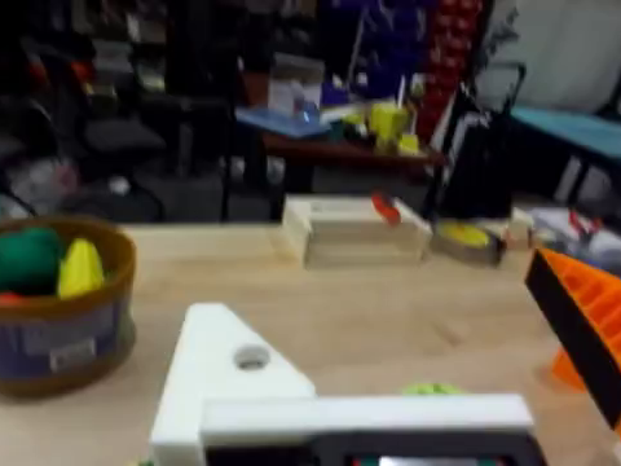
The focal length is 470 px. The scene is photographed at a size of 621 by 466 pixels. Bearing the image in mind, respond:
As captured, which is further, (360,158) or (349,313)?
(360,158)

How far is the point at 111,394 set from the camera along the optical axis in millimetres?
377

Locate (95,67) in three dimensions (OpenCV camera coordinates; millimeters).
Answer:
(-1333, -1021, 2946)

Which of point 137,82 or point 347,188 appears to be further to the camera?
point 347,188

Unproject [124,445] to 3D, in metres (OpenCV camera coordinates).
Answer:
(-0.132, 0.152, 0.336)

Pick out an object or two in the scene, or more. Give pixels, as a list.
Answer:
- bare white holder (227, 379)
- orange wedge (606, 339)

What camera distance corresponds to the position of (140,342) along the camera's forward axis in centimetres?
43.5

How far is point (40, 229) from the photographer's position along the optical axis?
39.2 cm

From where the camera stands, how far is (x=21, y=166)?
102.60 inches

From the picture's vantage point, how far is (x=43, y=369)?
0.342 m

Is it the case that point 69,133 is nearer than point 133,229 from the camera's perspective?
No

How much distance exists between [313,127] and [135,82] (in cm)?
190.3

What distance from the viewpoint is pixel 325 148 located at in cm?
158.2

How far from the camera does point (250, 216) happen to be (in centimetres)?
278.1

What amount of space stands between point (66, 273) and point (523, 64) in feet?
10.135

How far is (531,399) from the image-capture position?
44.4cm

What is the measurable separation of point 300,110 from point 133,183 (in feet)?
4.539

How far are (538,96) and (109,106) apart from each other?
8.667 ft
